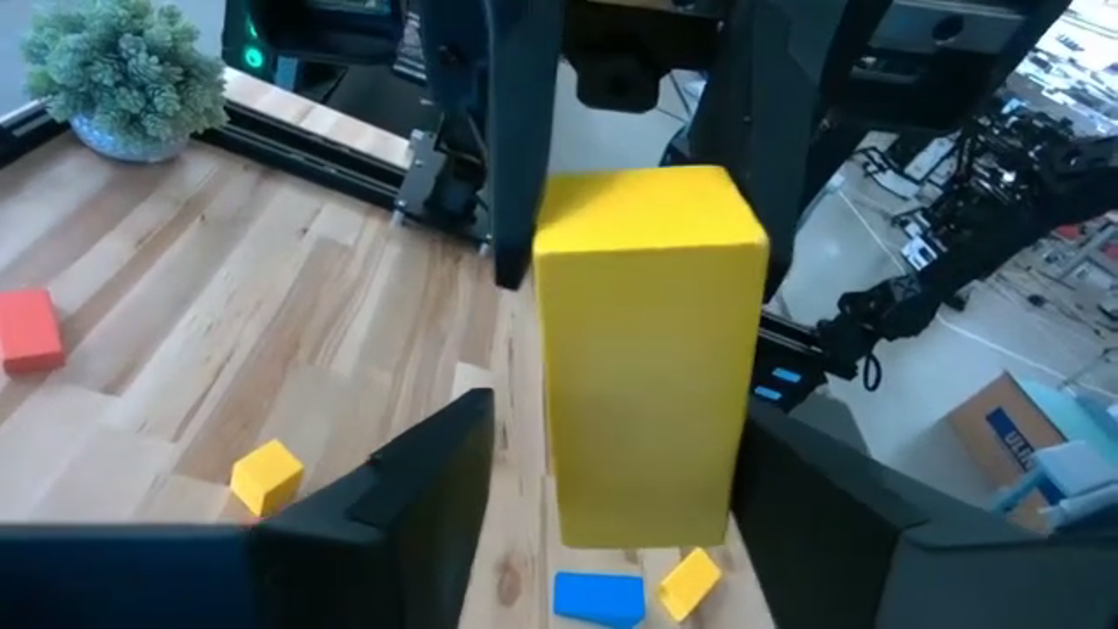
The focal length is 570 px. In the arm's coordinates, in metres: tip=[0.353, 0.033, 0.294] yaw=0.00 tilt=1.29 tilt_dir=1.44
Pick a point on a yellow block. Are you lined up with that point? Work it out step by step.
Yellow block: at (650, 250)
Going straight down, the gripper lands at: (615, 418)
Offset right in the image: about -0.017 m, after correcting for the viewing angle (in raw pixels, the point is right of the landing spot)
Offset up in the image: about -0.012 m, after correcting for the viewing angle (in raw pixels, the point is above the landing spot)
Image right, in the arm's axes = (cos(yaw), sin(yaw)) = (cos(0.00), sin(0.00)) = (1.000, 0.000)
Image up, in the arm's axes = (-sin(yaw), cos(yaw)) = (0.000, 1.000)
Move = offset right * image right + offset up * image up = -0.017 * (1.000, 0.000) + (-0.012) * (0.000, 1.000) = (-0.017, -0.012) m
New position = tip + move = (0.353, 0.033) + (-0.017, -0.012) = (0.336, 0.021) m
Length of the move = sqrt((-0.017)^2 + (-0.012)^2) = 0.021 m
Lined up (within 0.02 m)? 0.021 >= 0.02, so no
